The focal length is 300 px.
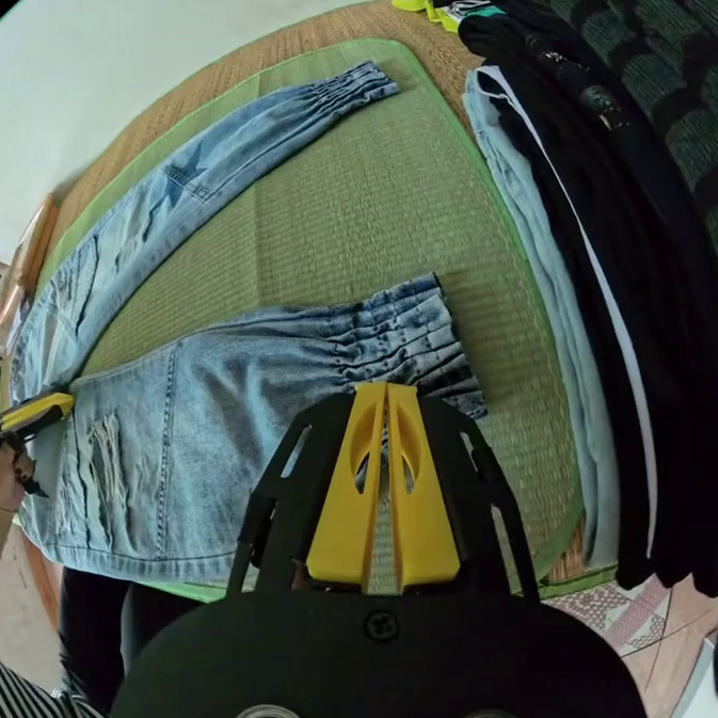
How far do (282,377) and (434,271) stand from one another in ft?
0.428

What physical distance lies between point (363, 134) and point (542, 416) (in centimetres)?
27.8

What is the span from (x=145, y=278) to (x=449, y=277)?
335 mm

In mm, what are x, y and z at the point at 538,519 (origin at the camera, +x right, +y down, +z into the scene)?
(111, 97, 147)

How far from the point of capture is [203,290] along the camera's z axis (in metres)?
0.260

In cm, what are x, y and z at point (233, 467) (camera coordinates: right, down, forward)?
(-10.2, 8.4, 21.8)

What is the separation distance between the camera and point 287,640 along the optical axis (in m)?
0.037

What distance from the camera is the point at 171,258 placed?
0.291 m

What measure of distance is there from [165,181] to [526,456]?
0.518 m

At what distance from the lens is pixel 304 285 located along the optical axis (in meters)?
0.227

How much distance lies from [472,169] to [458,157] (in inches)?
0.69

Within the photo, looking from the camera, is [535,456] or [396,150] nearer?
[535,456]

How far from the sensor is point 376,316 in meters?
0.203

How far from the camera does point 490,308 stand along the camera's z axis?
0.179m

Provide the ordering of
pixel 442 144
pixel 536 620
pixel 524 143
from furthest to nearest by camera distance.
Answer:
1. pixel 442 144
2. pixel 524 143
3. pixel 536 620

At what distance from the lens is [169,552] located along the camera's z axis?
233mm

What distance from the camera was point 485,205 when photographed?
190 millimetres

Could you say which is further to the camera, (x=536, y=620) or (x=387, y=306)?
(x=387, y=306)

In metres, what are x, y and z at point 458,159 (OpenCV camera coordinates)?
(0.075, -0.161, 0.204)

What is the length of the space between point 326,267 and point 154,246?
249mm

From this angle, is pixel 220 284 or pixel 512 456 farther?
pixel 220 284

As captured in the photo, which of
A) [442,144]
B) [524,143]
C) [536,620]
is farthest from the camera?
[442,144]

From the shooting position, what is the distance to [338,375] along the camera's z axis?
20.6cm
